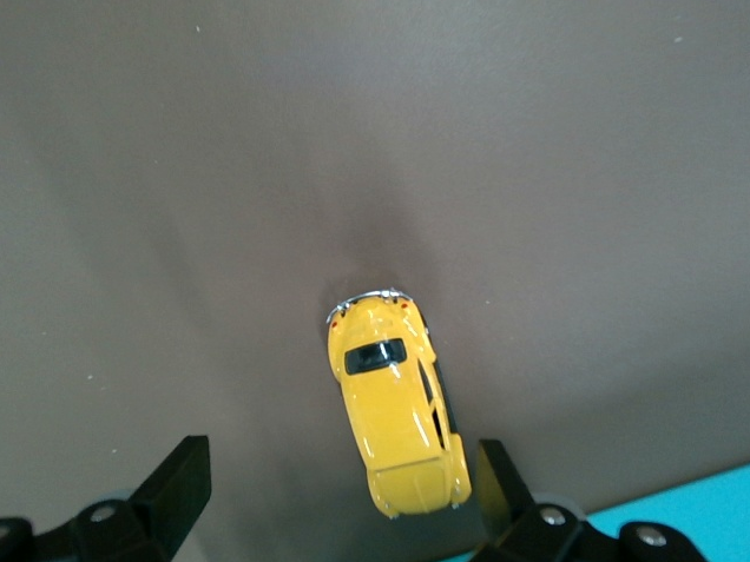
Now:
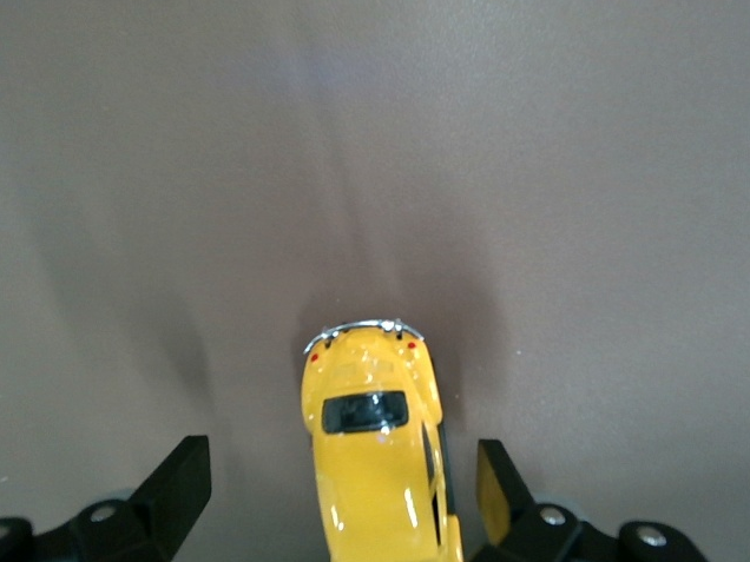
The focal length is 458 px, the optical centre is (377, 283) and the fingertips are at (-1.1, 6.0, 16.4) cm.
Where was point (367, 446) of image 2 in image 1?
[380, 380]
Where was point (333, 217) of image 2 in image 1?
[333, 219]
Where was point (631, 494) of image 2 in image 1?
[590, 402]
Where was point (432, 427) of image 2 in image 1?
[427, 363]
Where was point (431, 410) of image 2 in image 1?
[425, 352]
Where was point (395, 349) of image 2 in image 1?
[392, 310]
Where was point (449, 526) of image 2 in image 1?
[453, 441]
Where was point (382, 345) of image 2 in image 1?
[383, 308]
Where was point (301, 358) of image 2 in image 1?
[324, 328]
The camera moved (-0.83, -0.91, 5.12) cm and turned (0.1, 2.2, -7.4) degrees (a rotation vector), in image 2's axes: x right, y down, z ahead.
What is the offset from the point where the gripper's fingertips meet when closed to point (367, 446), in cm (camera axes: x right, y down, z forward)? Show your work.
Match in image 1: (380, 380)
Lens distortion: small
With the camera's turn undone = (380, 380) rotated by (-0.1, -2.2, 7.4) degrees = (350, 379)
Disparity in y = 379 − 446 = -67 px
Pixels from centre = 379 − 283 = 96 px
Depth = (focal length × move down − pixels from centre × move ahead) / disparity = (458 × (-0.91) − 96 × 5.12) / (-67) = (-416.78 − 491.52) / (-67) = -908.3 / (-67) = 13.6 cm
Right of the camera = (x − centre x) × depth / focal length = (367 − 377) × 13.6 / 458 = -0.3 cm
Down from the camera = (y − centre y) × depth / focal length = (446 − 283) × 13.6 / 458 = 4.8 cm
Offset = (right, down, depth) − fingertips = (-0.3, 4.8, 13.6) − (-1.1, 6.0, 16.4) = (0.8, -1.2, -2.8) cm
If I closed now, would that point be between the fingertips? maybe
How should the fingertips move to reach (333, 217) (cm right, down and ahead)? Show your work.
Match in image 1: (333, 219)
Lens distortion: small
With the camera's turn undone = (333, 219) rotated by (-0.1, -2.2, 7.4) degrees = (324, 213)
Disparity in x = 324 − 333 = -9 px, too small to triangulate
Depth ≈ 15.6 cm
Right of the camera = (x − centre x) × depth / focal length = (333 − 377) × 15.6 / 458 = -1.5 cm
Down from the camera = (y − centre y) × depth / focal length = (217 − 283) × 15.6 / 458 = -2.2 cm
Offset = (right, down, depth) − fingertips = (-1.5, -2.2, 15.6) − (-1.1, 6.0, 16.4) = (-0.4, -8.2, -0.8) cm
If I closed now, would that point be between the fingertips? no
